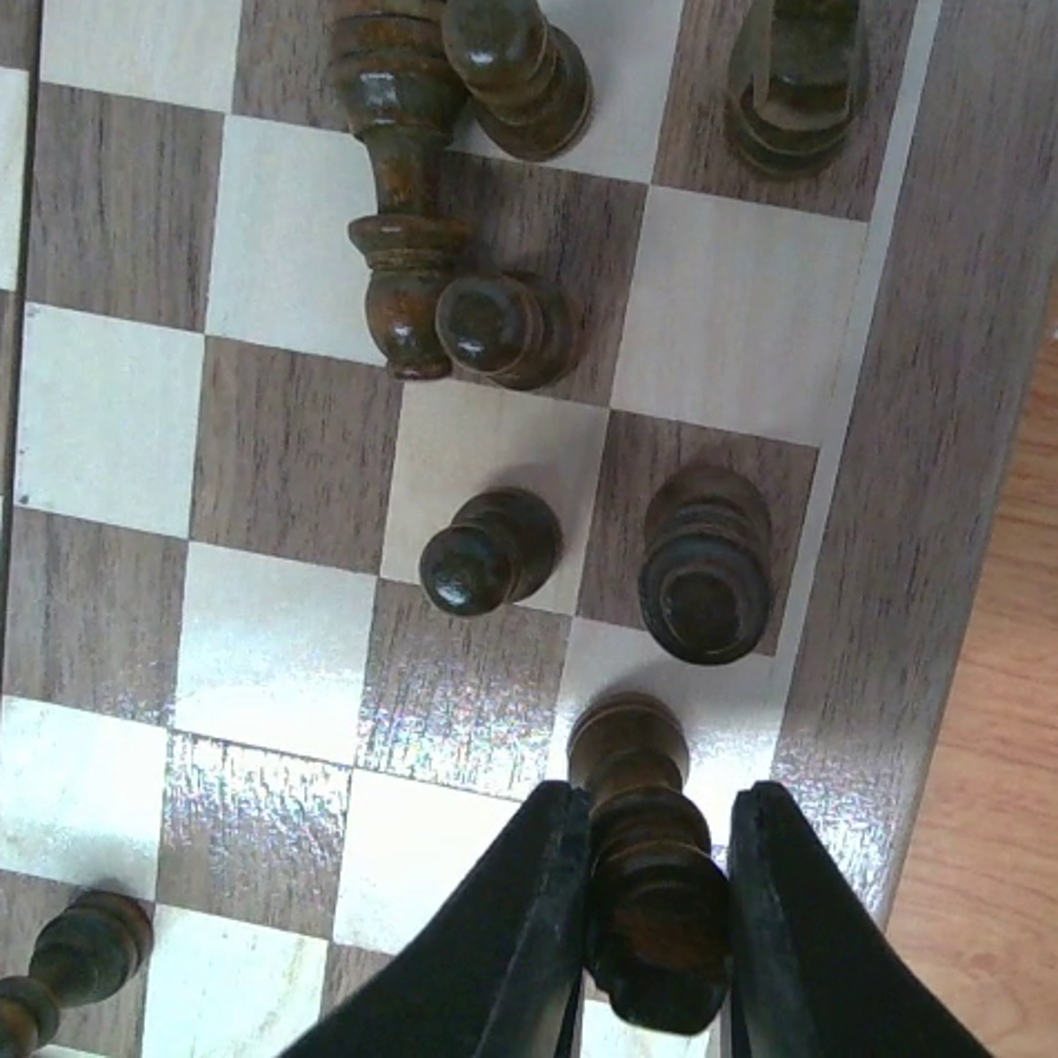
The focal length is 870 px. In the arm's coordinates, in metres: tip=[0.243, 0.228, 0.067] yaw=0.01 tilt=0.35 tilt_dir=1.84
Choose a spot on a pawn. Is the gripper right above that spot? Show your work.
Pawn: pixel (487, 552)
Spot straight below the gripper: (666, 816)
Gap right in the picture ≈ -0.021 m
Gap up in the picture ≈ 0.028 m
Picture right, in the arm's axes = (cos(yaw), sin(yaw)) = (cos(0.01), sin(0.01)) = (1.000, 0.010)
Picture up, in the arm's axes = (-sin(yaw), cos(yaw)) = (-0.010, 1.000)
Move = gap right × picture right + gap up × picture up = -0.021 × (1.000, 0.010) + 0.028 × (-0.010, 1.000) = (-0.021, 0.028) m
New position = tip + move = (0.243, 0.228) + (-0.021, 0.028) = (0.222, 0.256) m
Length of the move = √((-0.021)² + 0.028²) = 0.035 m
Lined up (within 0.02 m)? 0.035 ≥ 0.02, so no
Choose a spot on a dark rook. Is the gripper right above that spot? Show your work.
Dark rook: pixel (705, 565)
Spot straight below the gripper: (666, 816)
Gap right in the picture ≈ 0.005 m
Gap up in the picture ≈ 0.031 m
Picture right, in the arm's axes = (cos(yaw), sin(yaw)) = (cos(0.01), sin(0.01)) = (1.000, 0.010)
Picture up, in the arm's axes = (-sin(yaw), cos(yaw)) = (-0.010, 1.000)
Move = gap right × picture right + gap up × picture up = 0.005 × (1.000, 0.010) + 0.031 × (-0.010, 1.000) = (0.005, 0.031) m
New position = tip + move = (0.243, 0.228) + (0.005, 0.031) = (0.248, 0.259) m
Length of the move = √(0.005² + 0.031²) = 0.031 m
Lined up (within 0.02 m)? 0.031 ≥ 0.02, so no
